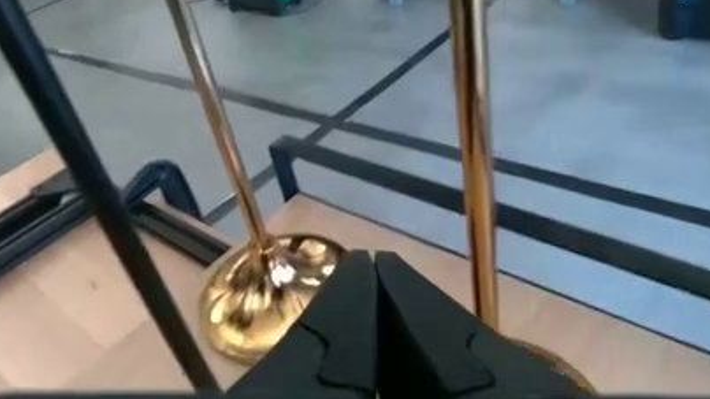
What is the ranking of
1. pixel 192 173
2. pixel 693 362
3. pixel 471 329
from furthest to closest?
pixel 192 173, pixel 693 362, pixel 471 329

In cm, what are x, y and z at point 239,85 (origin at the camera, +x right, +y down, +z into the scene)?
(-56.5, -55.9, 274.3)

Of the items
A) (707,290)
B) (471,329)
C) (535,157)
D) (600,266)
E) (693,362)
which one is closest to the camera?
(471,329)

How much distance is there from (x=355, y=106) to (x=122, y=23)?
2.370 m

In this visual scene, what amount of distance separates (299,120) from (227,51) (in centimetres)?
102.1

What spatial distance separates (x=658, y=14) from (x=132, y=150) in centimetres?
236.8

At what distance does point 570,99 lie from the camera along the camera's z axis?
7.013 ft

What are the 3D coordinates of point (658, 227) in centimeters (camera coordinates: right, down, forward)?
(80.5, 7.3, 156.3)

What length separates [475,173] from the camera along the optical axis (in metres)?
0.112

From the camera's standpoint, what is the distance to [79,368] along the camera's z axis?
413 mm

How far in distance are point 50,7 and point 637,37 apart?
4.379m

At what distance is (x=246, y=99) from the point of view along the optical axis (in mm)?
2609

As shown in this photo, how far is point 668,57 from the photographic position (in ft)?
7.385

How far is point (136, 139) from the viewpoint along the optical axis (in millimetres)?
2465

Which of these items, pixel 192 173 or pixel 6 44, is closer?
pixel 6 44

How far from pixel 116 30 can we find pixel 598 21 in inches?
117.62

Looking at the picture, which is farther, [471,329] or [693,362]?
[693,362]

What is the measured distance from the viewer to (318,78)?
264.8 centimetres

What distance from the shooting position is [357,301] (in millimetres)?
82

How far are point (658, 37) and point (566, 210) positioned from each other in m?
1.189

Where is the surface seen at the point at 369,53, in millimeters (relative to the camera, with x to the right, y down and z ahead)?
(69, -713, 2768)

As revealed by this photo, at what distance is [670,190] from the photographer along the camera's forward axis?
1671 mm

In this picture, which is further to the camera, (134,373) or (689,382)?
(134,373)
